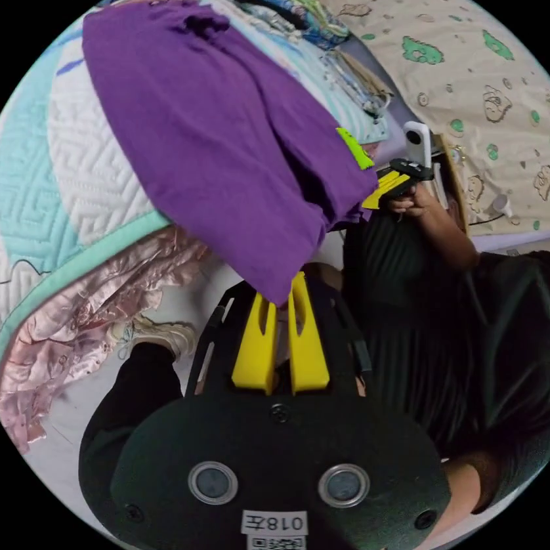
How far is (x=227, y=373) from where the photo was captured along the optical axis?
0.213 ft

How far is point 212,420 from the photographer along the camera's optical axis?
45 mm

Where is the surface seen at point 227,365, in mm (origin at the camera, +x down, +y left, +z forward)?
(36, 19, 68)

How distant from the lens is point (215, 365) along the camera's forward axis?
6.8cm

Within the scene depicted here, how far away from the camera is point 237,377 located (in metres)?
0.064

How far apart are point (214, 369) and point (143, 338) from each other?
0.636 metres

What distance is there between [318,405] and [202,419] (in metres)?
0.036

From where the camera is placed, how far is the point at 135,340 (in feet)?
1.646

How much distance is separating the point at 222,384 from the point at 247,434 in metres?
0.023

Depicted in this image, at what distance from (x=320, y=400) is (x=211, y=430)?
0.035 metres

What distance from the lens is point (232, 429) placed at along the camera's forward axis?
0.042 metres

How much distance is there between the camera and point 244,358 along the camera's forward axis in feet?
0.232

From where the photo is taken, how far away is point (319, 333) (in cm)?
8.0

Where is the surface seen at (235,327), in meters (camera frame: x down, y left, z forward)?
(0.024, 0.018, 0.084)

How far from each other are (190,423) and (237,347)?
3.7cm

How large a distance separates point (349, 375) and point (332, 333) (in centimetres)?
2.1

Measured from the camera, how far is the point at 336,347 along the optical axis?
0.238 ft

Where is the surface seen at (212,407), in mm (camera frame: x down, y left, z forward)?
(42, 20, 48)
